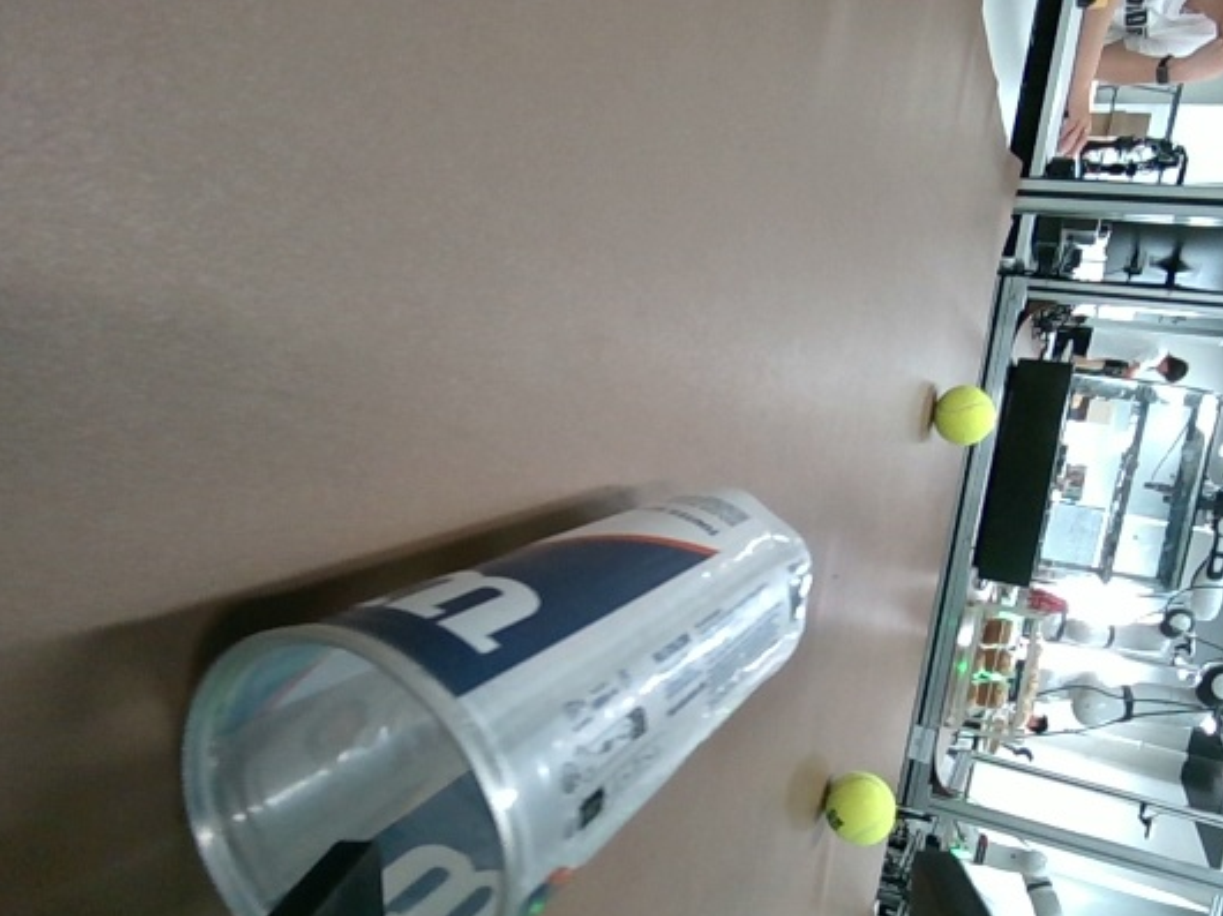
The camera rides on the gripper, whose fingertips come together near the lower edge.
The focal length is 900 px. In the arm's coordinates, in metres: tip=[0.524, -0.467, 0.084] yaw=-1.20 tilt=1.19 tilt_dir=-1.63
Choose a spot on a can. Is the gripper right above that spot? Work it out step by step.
Can: pixel (538, 691)
Spot straight below the gripper: (463, 836)
Offset right in the picture ≈ 0.013 m
Offset up in the picture ≈ 0.031 m
Picture right, in the arm's axes = (cos(yaw), sin(yaw)) = (cos(-1.20), sin(-1.20)) = (0.362, -0.932)
Picture up, in the arm's axes = (-sin(yaw), cos(yaw)) = (0.932, 0.362)
Move = offset right × picture right + offset up × picture up = 0.013 × (0.362, -0.932) + 0.031 × (0.932, 0.362) = (0.034, -0.001) m
New position = tip + move = (0.524, -0.467) + (0.034, -0.001) = (0.558, -0.468) m
Length of the move = √(0.034² + (-0.001)²) = 0.034 m
Lined up (within 0.02 m)? 0.034 ≥ 0.02, so no
